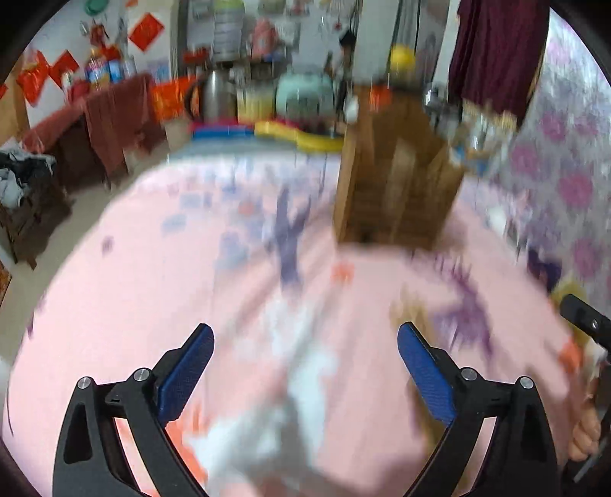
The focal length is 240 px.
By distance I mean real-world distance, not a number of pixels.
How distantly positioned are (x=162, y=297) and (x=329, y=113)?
82.9 cm

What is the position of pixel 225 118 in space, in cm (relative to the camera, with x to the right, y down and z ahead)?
(-32.3, -56.1, 77.1)

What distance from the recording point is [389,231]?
0.282 meters

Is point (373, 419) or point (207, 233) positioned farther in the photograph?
point (207, 233)

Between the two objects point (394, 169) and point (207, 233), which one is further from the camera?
point (207, 233)

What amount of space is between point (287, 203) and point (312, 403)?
0.281 m

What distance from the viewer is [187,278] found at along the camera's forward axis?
0.231 metres

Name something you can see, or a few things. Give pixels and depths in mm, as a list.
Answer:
- wooden holder [397, 172]: 227 mm

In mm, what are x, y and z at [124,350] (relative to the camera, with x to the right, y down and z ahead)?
(-171, 84, 158)

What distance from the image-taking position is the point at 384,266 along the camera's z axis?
28.3 cm

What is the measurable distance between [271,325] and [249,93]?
0.842 meters

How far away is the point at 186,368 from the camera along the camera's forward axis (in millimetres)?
78

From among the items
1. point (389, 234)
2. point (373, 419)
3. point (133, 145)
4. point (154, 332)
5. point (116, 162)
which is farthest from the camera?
point (133, 145)

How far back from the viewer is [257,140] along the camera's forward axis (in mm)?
647

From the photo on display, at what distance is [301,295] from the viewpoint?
0.236 m

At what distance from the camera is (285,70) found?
5.554 ft

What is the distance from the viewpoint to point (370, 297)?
24.5 centimetres

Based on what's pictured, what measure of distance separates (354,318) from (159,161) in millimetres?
1957
